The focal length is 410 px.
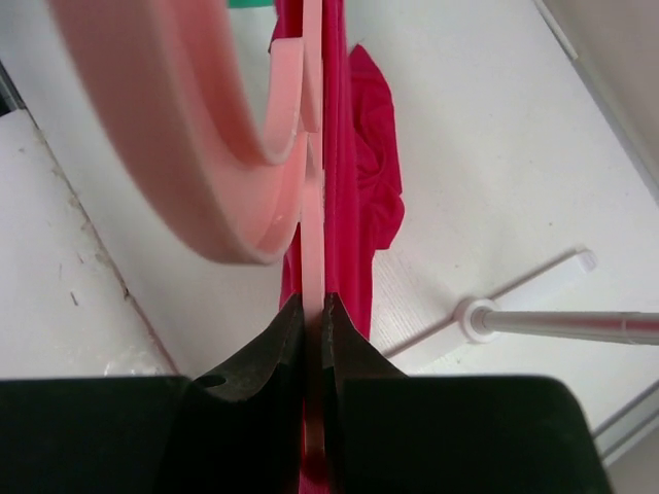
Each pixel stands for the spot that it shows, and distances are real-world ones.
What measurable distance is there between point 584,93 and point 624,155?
110mm

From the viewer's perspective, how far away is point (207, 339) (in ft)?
1.594

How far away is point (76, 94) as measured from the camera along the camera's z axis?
49.8 centimetres

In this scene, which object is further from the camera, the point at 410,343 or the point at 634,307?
the point at 634,307

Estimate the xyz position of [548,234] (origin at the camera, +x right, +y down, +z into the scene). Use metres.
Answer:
(0.302, -0.022, 0.563)

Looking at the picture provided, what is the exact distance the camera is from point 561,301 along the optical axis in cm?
55.1

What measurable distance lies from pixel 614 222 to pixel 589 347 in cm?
18.2

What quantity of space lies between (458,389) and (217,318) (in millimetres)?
486

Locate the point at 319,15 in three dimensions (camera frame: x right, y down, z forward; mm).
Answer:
(-4, -86, 148)

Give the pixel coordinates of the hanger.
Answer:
(312, 154)

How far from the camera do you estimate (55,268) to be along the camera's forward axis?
470mm

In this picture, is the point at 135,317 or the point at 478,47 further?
the point at 478,47

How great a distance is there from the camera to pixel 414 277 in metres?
0.530

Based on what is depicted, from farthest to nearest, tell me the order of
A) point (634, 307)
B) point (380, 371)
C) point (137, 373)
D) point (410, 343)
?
point (634, 307), point (410, 343), point (137, 373), point (380, 371)

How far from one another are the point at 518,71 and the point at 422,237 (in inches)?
11.47

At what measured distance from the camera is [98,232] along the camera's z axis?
0.482m

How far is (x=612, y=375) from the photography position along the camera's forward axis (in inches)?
21.83

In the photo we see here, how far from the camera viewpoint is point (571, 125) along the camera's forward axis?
589 mm
